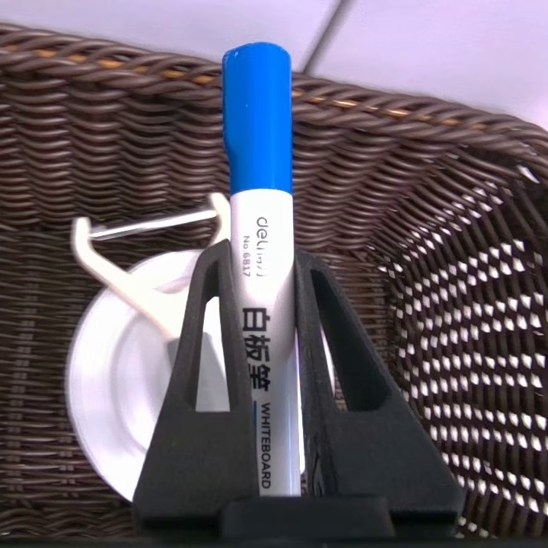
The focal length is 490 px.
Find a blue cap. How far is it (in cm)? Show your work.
Pixel: (257, 122)
Edges: (256, 42), (259, 188)
Apparent span = √((259 − 256)² + (188 − 42)²) = 146 px
True span ≈ 4.5 cm
Distance = focal length × true span / apparent span = 490 × 4.5 / 146 = 15.1 cm
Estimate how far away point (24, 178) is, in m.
0.212
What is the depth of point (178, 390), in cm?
11.2
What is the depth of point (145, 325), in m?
0.199
